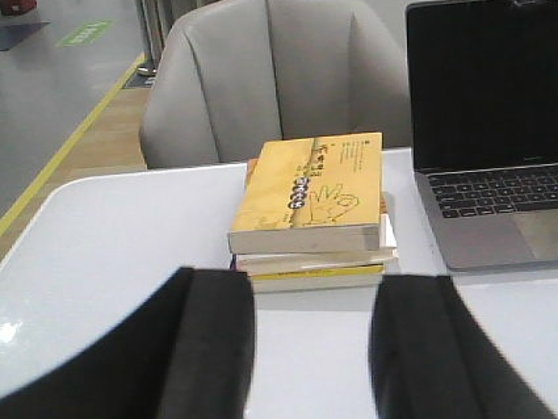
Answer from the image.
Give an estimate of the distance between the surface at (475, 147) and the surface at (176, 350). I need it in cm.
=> 74.5cm
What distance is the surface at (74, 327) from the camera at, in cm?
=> 62.7cm
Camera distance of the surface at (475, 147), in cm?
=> 78.6cm
